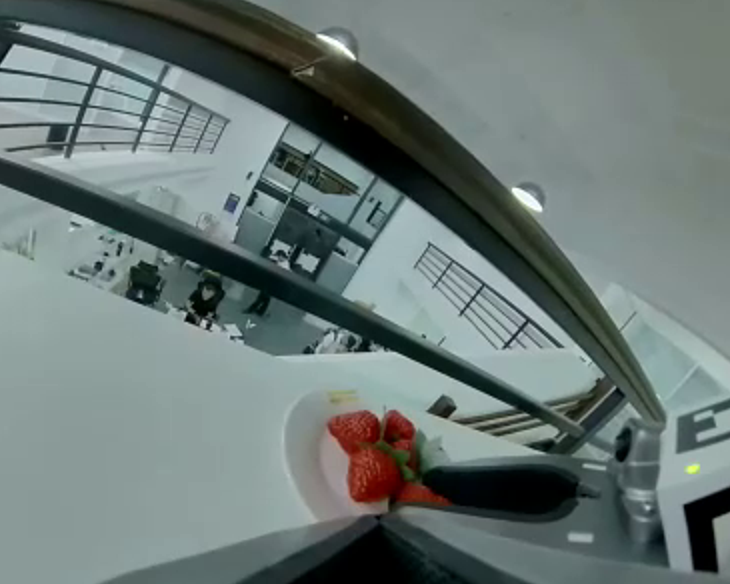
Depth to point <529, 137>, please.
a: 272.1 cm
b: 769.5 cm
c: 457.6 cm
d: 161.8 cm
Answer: c
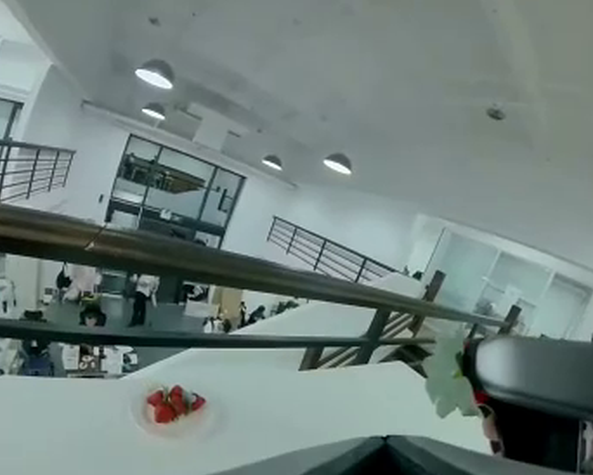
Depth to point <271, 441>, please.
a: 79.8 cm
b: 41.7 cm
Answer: b
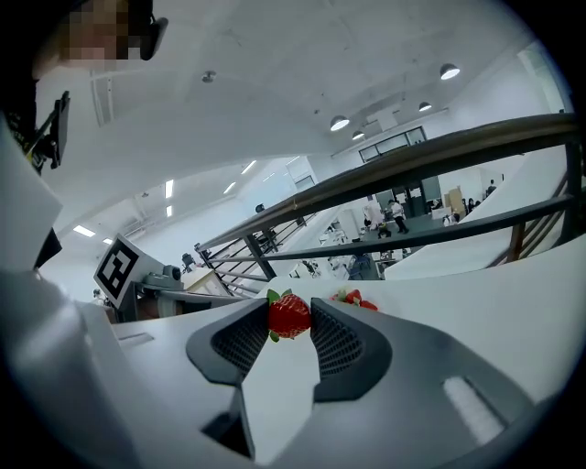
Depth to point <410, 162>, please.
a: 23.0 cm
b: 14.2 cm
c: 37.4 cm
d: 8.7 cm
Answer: a
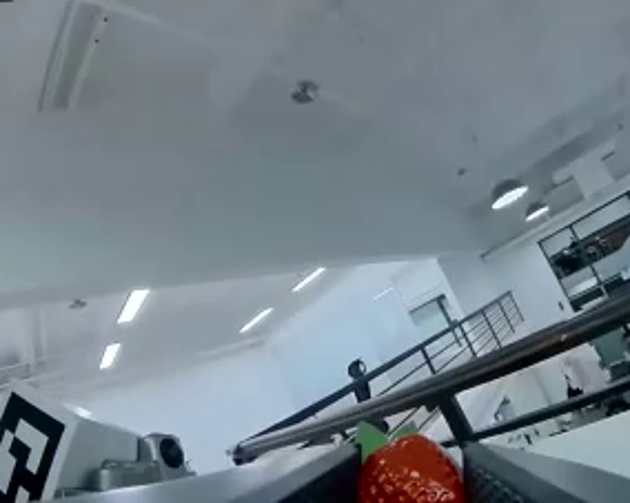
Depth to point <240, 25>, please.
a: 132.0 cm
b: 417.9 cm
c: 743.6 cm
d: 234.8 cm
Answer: d
